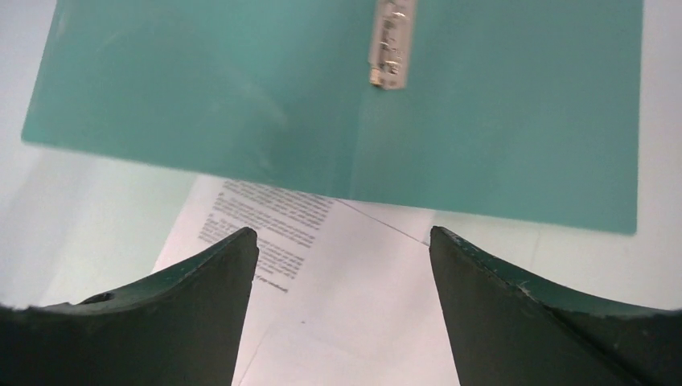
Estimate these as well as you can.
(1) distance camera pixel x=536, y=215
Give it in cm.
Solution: 28.5 cm.
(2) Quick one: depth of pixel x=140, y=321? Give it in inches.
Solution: 2.5 in.
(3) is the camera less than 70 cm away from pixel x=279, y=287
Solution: Yep.
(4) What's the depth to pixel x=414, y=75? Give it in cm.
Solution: 31.4 cm.
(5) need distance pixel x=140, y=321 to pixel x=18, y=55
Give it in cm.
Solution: 46.9 cm.
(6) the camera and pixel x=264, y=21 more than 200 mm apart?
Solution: Yep.
